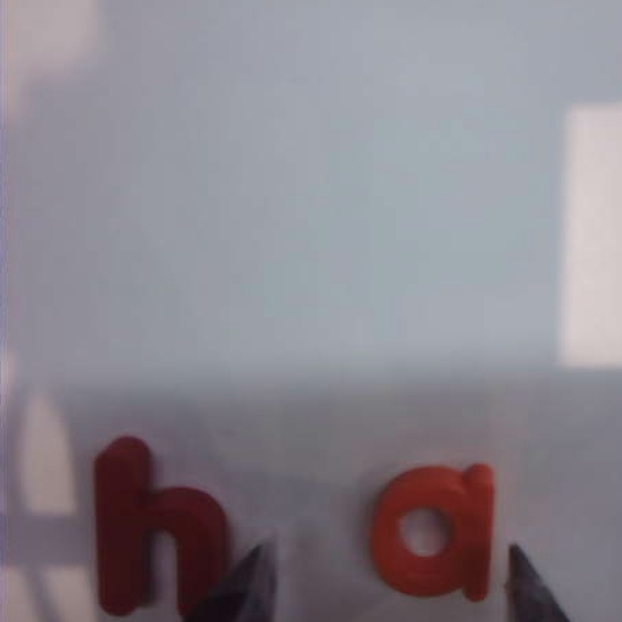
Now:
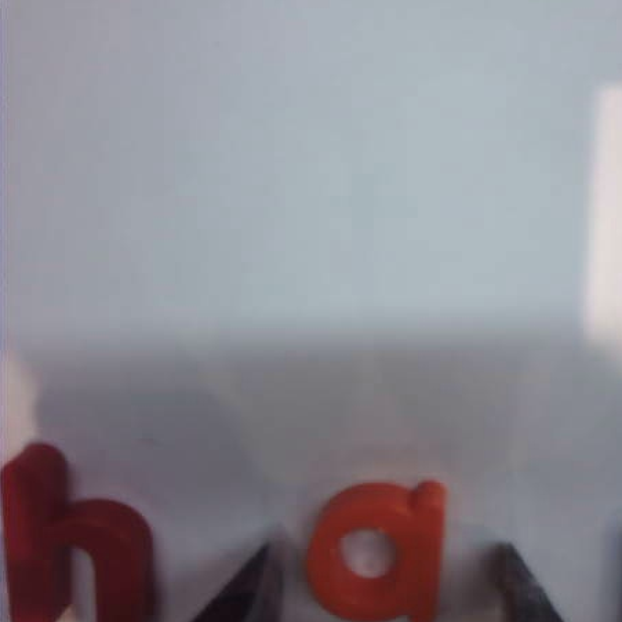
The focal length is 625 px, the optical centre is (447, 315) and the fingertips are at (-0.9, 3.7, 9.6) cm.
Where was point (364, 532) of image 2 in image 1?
[420, 511]
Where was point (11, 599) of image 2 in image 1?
[100, 579]
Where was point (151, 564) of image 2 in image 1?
[226, 545]
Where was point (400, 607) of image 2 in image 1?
[455, 582]
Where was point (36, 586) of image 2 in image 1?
[123, 567]
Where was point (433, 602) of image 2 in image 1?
[486, 575]
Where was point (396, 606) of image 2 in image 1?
[450, 581]
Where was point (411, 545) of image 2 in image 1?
[464, 523]
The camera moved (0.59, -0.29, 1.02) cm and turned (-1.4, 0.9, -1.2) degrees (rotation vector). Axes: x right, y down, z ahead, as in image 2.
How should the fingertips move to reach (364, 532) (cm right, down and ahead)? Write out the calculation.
In image 1: (420, 511)
Lens distortion: small
With the camera's turn undone = (420, 511) rotated by (1.4, -0.9, 1.2) degrees = (406, 494)
Shift in x = 406 - 364 = 42 px
Pixels from centre = 406 - 447 = -41 px
Depth = (focal length * move right - pixels from centre * move ahead) / shift = (625 * 0.59 - (-41) * 1.02) / 42 = (368.75 - (-41.82)) / 42 = 410.57 / 42 = 9.8 cm
Right of the camera = (x - centre x) * depth / focal length = (364 - 447) * 9.8 / 625 = -1.3 cm
Down from the camera = (y - centre y) * depth / focal length = (532 - 315) * 9.8 / 625 = 3.4 cm
Offset = (right, down, depth) - fingertips = (-1.3, 3.4, 9.8) - (-0.9, 3.7, 9.6) = (-0.4, -0.3, 0.2) cm
Between the fingers? yes
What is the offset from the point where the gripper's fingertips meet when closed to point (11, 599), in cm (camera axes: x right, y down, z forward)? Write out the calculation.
In image 1: (100, 579)
Lens distortion: small
With the camera's turn undone = (100, 579) rotated by (1.4, -0.9, 1.2) degrees = (85, 556)
Shift in x = 85 - 11 = 74 px
Pixels from centre = 85 - 447 = -362 px
Depth = (focal length * move right - pixels from centre * move ahead) / shift = (625 * 0.59 - (-362) * 1.02) / 74 = (368.75 - (-369.24)) / 74 = 737.99 / 74 = 10.0 cm
Right of the camera = (x - centre x) * depth / focal length = (11 - 447) * 10.0 / 625 = -7.0 cm
Down from the camera = (y - centre y) * depth / focal length = (599 - 315) * 10.0 / 625 = 4.5 cm
Offset = (right, down, depth) - fingertips = (-7.0, 4.5, 10.0) - (-0.9, 3.7, 9.6) = (-6.1, 0.8, 0.4) cm
Between the fingers? no
